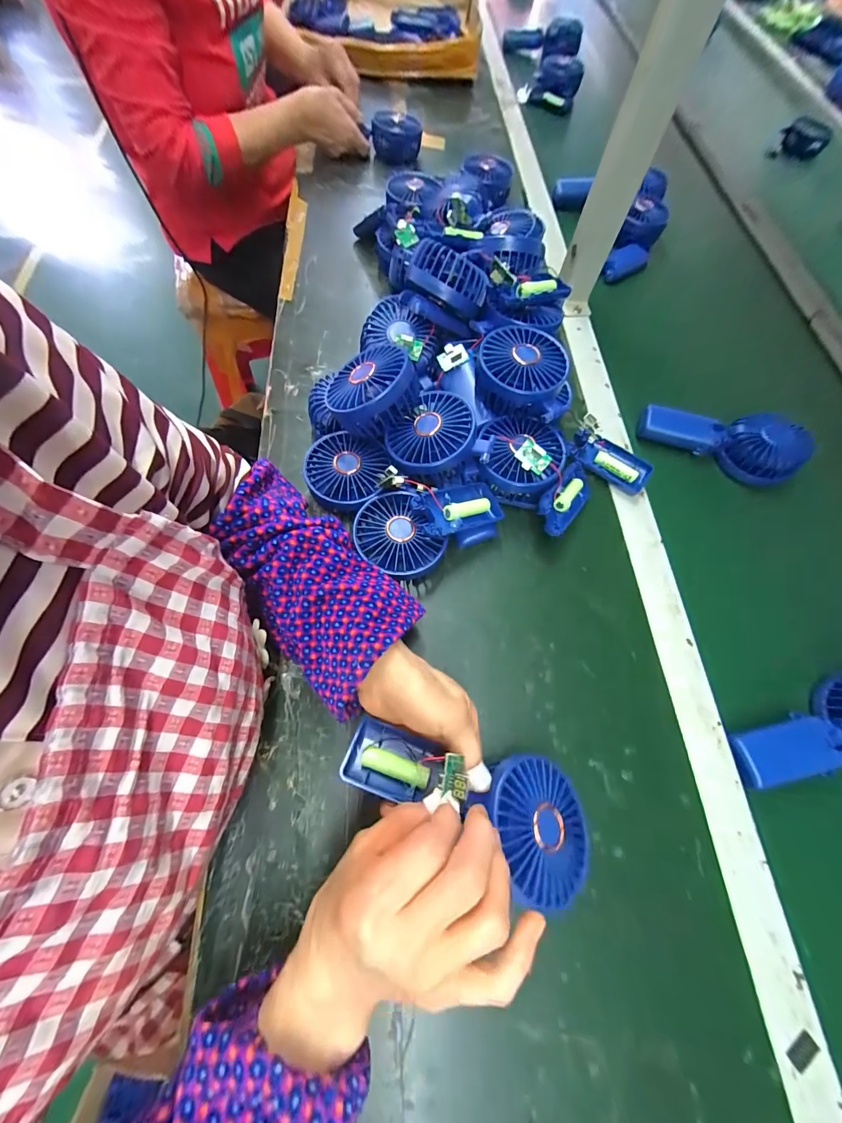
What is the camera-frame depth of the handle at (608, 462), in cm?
44.0
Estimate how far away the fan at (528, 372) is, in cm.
38.1
